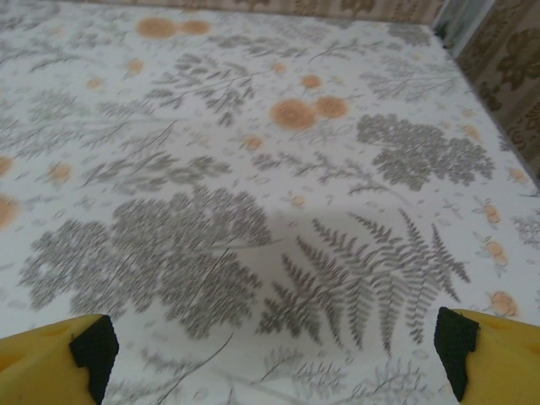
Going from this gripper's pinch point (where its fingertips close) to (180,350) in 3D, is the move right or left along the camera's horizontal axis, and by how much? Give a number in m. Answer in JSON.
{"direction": "left", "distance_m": 0.053}

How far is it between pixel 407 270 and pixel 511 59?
0.34 meters

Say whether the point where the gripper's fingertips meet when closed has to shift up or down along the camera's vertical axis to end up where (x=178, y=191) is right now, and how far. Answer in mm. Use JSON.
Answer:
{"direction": "up", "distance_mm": 43}

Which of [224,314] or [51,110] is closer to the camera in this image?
[224,314]

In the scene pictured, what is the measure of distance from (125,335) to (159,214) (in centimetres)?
8.0

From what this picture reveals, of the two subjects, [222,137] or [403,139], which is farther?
[403,139]

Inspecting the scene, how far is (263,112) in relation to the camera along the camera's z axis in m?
0.30

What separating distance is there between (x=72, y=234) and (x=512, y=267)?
315mm

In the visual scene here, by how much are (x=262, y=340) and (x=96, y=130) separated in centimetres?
20.5

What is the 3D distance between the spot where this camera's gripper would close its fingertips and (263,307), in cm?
11.6

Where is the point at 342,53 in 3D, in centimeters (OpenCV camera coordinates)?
(7.9, -16.7, 36.7)

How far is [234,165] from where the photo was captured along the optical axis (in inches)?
10.27

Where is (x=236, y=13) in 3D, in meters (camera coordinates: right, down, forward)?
(-0.042, -0.221, 0.382)

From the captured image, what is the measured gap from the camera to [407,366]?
0.20 m

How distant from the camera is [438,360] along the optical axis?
202mm

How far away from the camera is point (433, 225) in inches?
10.13

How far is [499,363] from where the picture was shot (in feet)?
0.23

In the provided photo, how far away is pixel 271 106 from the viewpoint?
30.4cm

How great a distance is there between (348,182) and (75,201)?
0.665ft

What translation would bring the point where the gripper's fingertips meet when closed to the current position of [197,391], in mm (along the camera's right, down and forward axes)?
(-42, 66, 83)

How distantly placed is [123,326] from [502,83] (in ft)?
1.59

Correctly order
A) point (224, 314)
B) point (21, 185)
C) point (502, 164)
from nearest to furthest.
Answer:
point (224, 314)
point (21, 185)
point (502, 164)

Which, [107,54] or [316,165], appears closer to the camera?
[316,165]

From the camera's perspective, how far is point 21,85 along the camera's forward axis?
0.904ft

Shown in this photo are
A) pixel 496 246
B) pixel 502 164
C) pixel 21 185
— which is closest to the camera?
pixel 21 185

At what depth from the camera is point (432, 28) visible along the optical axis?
0.46m

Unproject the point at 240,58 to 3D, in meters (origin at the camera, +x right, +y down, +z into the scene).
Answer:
(-0.032, -0.147, 0.336)
